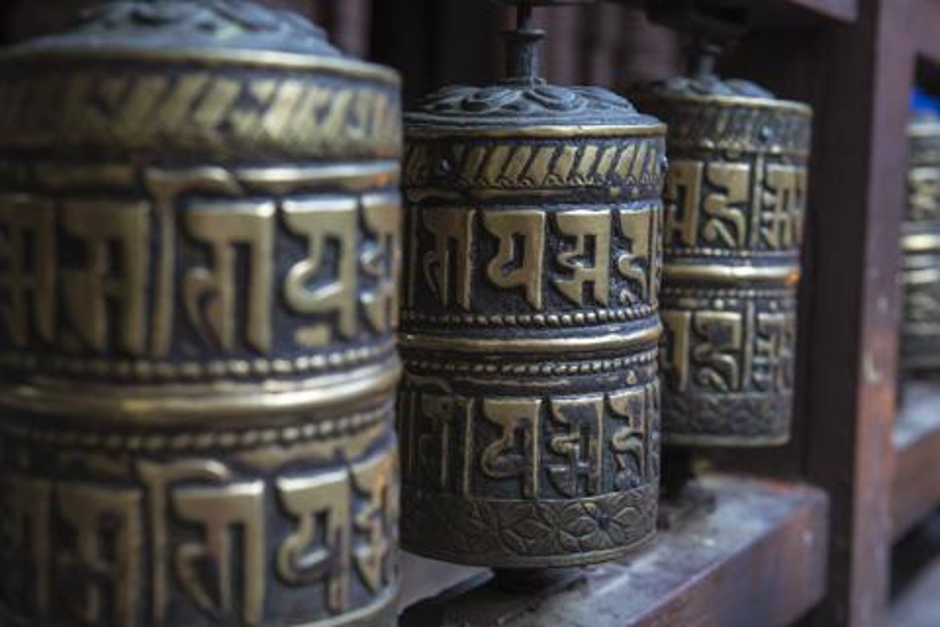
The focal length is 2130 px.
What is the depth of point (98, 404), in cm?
98.1
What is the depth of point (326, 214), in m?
0.998
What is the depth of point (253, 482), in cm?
100.1
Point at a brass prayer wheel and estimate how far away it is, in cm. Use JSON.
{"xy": [729, 257], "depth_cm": 143.3}
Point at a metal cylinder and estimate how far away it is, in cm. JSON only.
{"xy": [529, 326], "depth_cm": 118.1}
